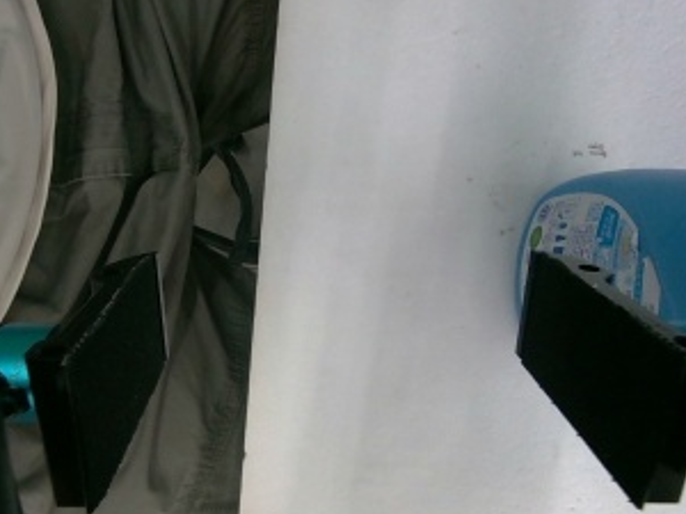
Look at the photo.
From the viewpoint of this shot, is the point at (30,275) under 40cm away? Yes
I'm trying to tell which is farther from the camera, the bottle seen at (652,229) or the point at (504,163). The point at (504,163) is the more distant one.
Camera-wise, the point at (17,147) or the point at (602,350), which is closer? The point at (602,350) is the nearer one.
For this image, determine the depth of the point at (467,181). Give it in centimetres. Depth: 25.5cm.
